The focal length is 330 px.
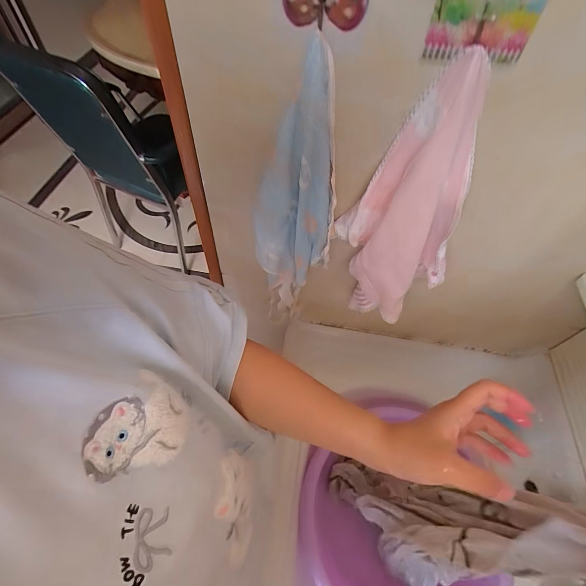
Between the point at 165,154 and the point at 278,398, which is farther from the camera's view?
the point at 165,154

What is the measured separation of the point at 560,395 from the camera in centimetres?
56.1

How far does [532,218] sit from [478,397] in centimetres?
23.1

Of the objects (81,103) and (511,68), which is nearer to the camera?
(511,68)

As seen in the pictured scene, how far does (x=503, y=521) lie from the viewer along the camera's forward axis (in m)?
0.30

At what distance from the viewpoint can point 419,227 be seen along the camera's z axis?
14.41 inches

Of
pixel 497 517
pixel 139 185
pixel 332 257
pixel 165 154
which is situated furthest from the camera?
pixel 139 185

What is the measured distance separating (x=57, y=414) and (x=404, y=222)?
34.3cm

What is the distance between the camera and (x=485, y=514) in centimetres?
32.2

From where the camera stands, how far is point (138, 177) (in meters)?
1.25

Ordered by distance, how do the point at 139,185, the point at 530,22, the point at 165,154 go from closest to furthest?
the point at 530,22 → the point at 165,154 → the point at 139,185

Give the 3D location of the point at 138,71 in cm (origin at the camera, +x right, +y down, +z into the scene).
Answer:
(-57.8, -82.9, 124.2)

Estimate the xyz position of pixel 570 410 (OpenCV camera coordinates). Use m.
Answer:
(0.441, 0.187, 0.530)

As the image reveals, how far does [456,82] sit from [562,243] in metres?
0.26

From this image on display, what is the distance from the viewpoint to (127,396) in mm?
209

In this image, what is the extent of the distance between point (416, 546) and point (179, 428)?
436 millimetres

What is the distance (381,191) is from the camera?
0.36 m

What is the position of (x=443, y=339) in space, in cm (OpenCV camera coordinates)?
(29.0, 8.9, 63.9)

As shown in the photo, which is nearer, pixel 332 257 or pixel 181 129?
pixel 181 129

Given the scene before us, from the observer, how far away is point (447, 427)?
0.915 feet

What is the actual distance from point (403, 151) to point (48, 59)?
1009 millimetres

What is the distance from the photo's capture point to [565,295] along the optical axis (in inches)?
18.82

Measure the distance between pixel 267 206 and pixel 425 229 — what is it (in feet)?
0.59
